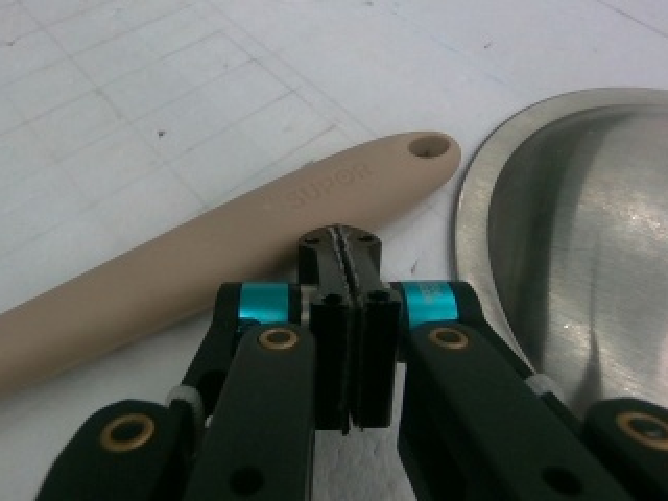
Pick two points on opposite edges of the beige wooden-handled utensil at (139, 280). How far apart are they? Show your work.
Real size ≈ 1.6 cm
Endpoints: (126, 252), (161, 326)
Apparent size = √((161 - 126)² + (326 - 252)²) = 82 px
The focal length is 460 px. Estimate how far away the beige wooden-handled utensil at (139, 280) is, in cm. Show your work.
Distance from the camera = focal length × real size / apparent size = 460 × 1.6 / 82 = 9.0 cm
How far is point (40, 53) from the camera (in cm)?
15.0
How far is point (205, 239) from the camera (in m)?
0.088
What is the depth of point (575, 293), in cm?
10.8
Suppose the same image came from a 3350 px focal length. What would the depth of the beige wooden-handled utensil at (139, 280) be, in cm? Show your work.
Distance from the camera = focal length × real size / apparent size = 3350 × 1.6 / 82 = 65.4 cm
